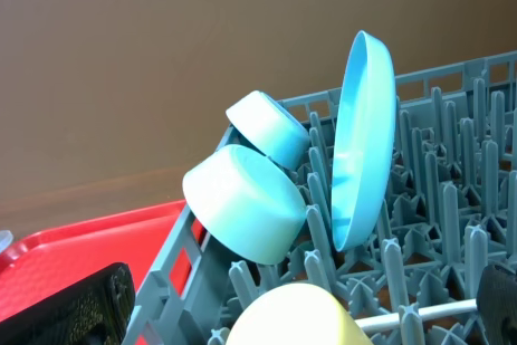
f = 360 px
the small white bowl near (243,198) grasp width:
10.3 cm
nearer the camera, the small white bowl near (243,198) or the yellow cup:
The yellow cup
